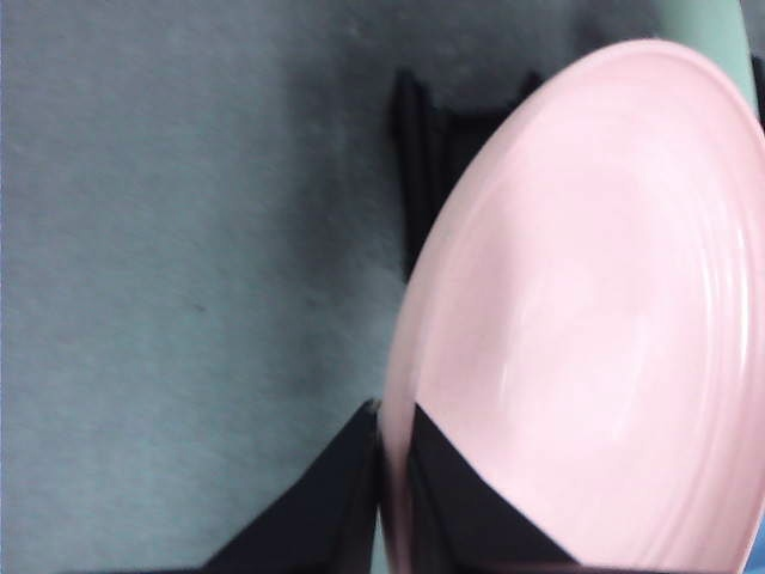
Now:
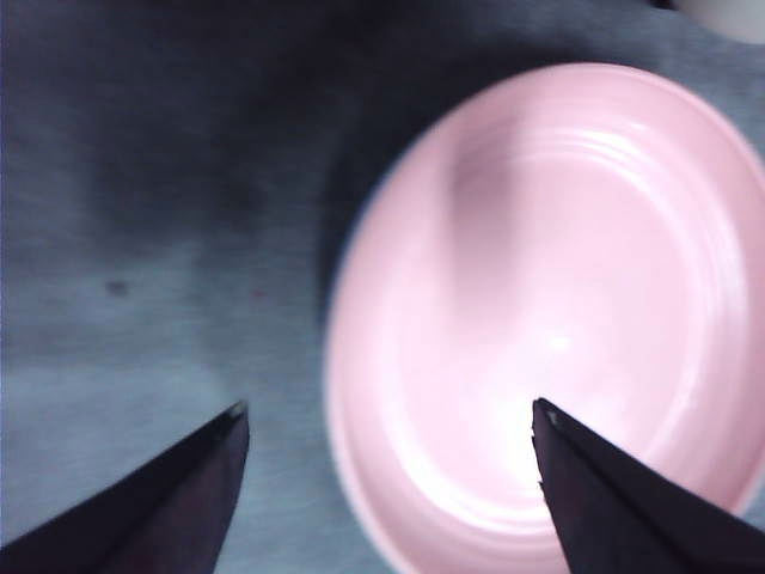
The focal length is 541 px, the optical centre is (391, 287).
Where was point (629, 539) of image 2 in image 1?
on the gripper
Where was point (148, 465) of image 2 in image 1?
on the gripper
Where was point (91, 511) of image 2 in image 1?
on the gripper
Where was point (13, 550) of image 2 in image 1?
on the gripper
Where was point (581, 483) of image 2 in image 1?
on the gripper
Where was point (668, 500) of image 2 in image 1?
on the gripper
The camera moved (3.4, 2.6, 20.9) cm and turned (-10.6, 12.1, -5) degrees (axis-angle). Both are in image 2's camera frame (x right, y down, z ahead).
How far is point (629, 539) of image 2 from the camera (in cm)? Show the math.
In image 1: it moves with the camera, so can't triangulate
Depth by eye ≈ 8.1 cm
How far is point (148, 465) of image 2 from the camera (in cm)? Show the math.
In image 1: it moves with the camera, so can't triangulate
Depth by eye ≈ 9.4 cm
